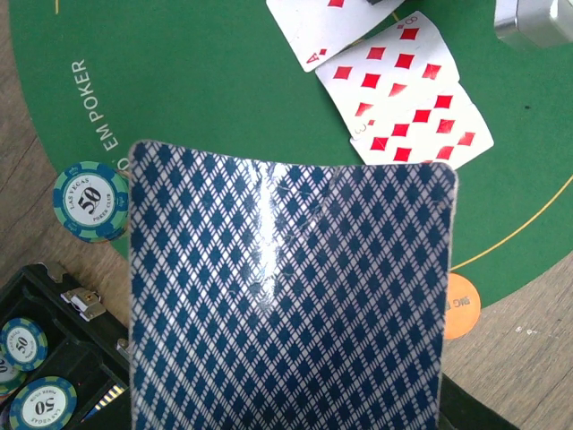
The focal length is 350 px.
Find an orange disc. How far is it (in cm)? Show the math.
Position in the image: (464, 304)
Endpoints: (461, 335), (465, 278)
Apparent span = sqrt((465 - 461)**2 + (335 - 278)**2) = 57 px
Physical span ~ 4.2 cm
Depth = focal length * physical span / apparent span = 350 * 4.2 / 57 = 25.8 cm
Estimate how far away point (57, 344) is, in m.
0.254
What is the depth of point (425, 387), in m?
0.061
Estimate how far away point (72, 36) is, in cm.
26.1
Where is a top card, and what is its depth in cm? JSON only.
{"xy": [319, 27], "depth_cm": 24.6}
